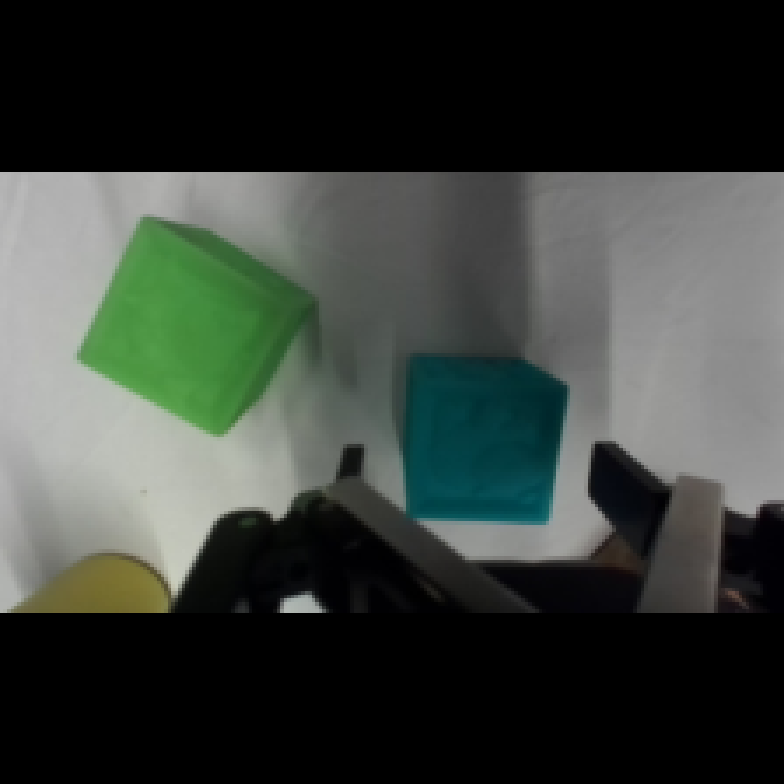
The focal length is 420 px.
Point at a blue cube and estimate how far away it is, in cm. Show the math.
Location: (484, 435)
Edge pixels: (409, 437), (559, 444)
Apparent span = sqrt((559 - 409)^2 + (444 - 437)^2) = 150 px
Actual span ≈ 5.6 cm
Depth = focal length * actual span / apparent span = 420 * 5.6 / 150 = 15.7 cm
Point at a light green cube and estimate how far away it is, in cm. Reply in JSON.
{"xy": [190, 323], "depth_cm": 14.2}
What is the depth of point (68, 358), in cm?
19.7
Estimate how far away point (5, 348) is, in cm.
19.5
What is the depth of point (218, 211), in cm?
18.2
